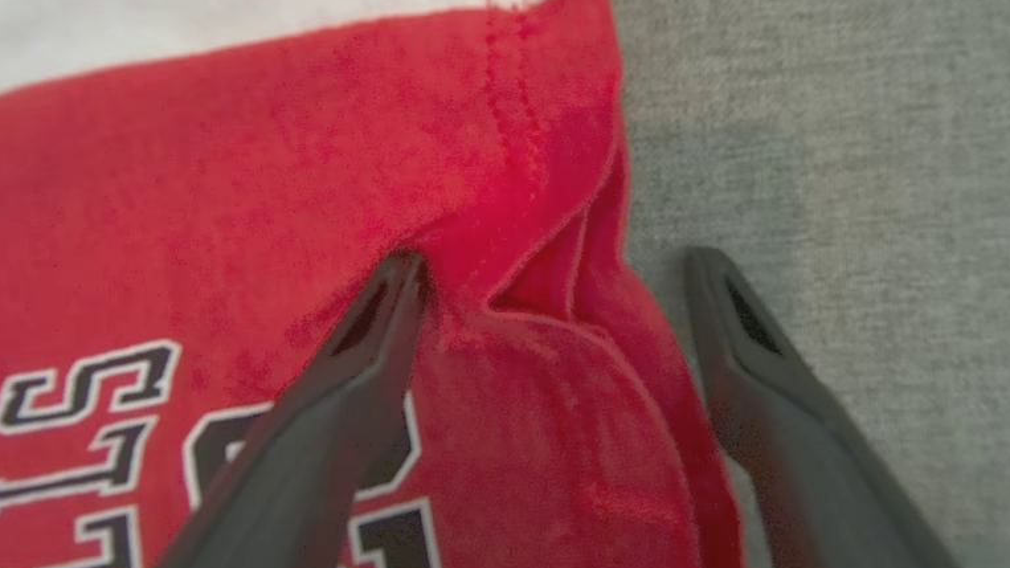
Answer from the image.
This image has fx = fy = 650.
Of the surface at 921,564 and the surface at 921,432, the surface at 921,432 is lower.
